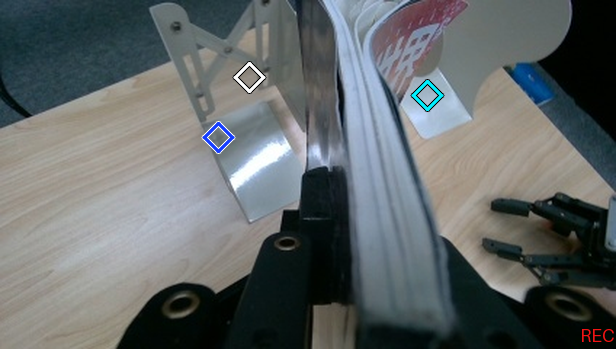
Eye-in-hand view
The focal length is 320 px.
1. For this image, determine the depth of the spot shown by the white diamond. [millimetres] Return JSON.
{"estimate_mm": 412}
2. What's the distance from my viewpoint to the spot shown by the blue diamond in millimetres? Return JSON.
{"estimate_mm": 378}
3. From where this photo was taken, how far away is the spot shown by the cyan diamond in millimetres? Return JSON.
{"estimate_mm": 436}
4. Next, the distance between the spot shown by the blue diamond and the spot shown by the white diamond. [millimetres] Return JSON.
{"estimate_mm": 94}
